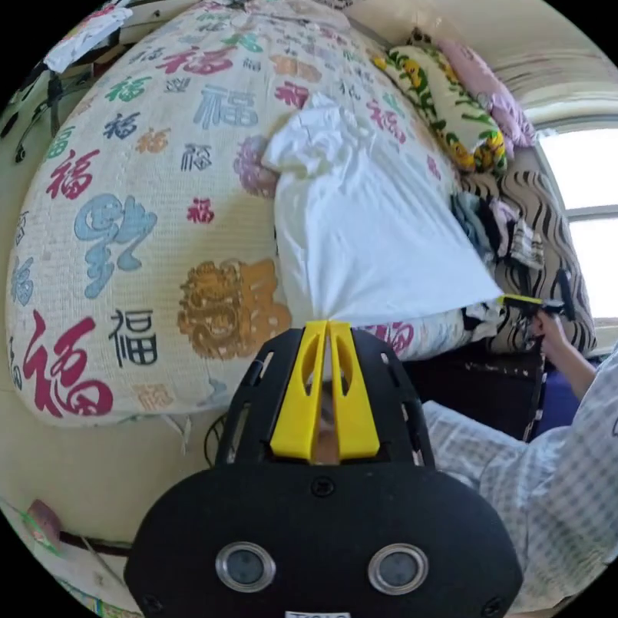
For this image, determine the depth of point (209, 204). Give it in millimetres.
362 mm

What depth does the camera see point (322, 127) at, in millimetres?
478 mm

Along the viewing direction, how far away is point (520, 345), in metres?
0.809 m

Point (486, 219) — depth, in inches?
29.9 in

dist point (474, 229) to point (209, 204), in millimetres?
1049 mm

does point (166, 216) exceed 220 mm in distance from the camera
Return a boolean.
true

